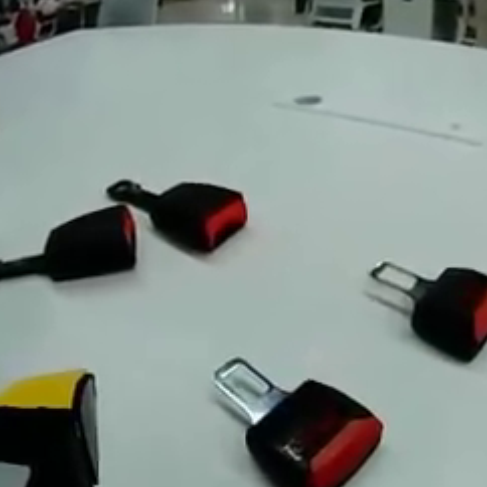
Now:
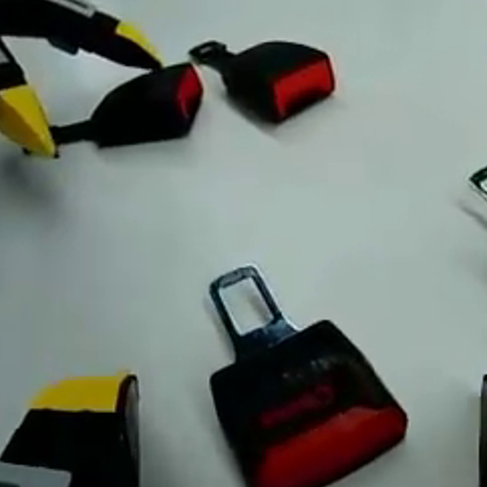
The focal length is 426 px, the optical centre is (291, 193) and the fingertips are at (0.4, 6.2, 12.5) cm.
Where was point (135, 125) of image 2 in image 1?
[87, 261]
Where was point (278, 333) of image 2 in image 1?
[277, 396]
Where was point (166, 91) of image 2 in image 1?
[112, 231]
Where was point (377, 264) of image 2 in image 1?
[320, 342]
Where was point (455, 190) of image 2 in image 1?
[360, 283]
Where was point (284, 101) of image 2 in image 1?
[213, 234]
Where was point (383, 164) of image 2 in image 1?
[301, 274]
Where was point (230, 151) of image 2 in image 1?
[175, 278]
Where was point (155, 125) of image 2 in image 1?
[106, 261]
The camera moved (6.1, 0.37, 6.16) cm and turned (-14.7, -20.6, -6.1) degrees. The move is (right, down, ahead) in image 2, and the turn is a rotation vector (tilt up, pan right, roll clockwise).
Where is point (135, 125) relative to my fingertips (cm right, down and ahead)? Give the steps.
Same point in image 1: (87, 261)
Lens distortion: too large to triangulate
Depth by eye ≈ 26.2 cm
Right of the camera ≈ -10.1 cm
Down from the camera ≈ -4.4 cm
From the fingertips = (right, down, depth) - fingertips = (-10.1, -4.4, 26.2) - (0.4, 6.2, 12.5) = (-10.5, -10.6, 13.7) cm
If I closed now, would that point be between the fingertips? no
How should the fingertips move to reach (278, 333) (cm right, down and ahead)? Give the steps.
Same point in image 1: (277, 396)
Lens distortion: noticeable, but triangulation still works here
Without the rotation = (277, 396) rotated by (14.7, 20.6, 6.1) degrees = (415, 285)
Shift in x = 415 - 278 = 137 px
Pixels from centre = 415 - 291 = 124 px
Depth = (focal length × move right - pixels from centre × move ahead) / shift = (426 × 6.1 - 124 × 6.16) / 137 = (2598.6 - 763.84) / 137 = 1834.76 / 137 = 13.4 cm
Right of the camera ≈ -0.4 cm
Down from the camera ≈ 4.6 cm
From the fingertips = (right, down, depth) - fingertips = (-0.4, 4.6, 13.4) - (0.4, 6.2, 12.5) = (-0.8, -1.6, 0.9) cm
If I closed now, would that point be between the fingertips? maybe
